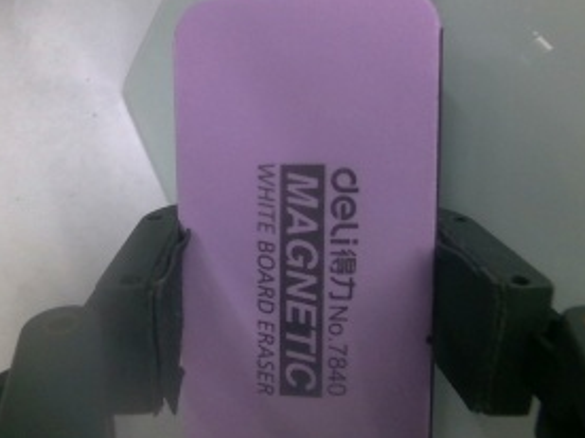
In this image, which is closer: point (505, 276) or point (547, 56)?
point (505, 276)
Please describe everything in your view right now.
My two dark gripper fingers are on either side of a purple, rounded-corner whiteboard eraser with dark printing that runs sideways. Behind it is a smooth, pale grey-green surface with an angled edge, and a lighter greyish area lies beyond that on the left.
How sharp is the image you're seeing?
It is a little soft and grainy, but the larger printed lettering is still readable.
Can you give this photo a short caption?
A purple Deli magnetic whiteboard eraser sits between two dark gripper fingers.
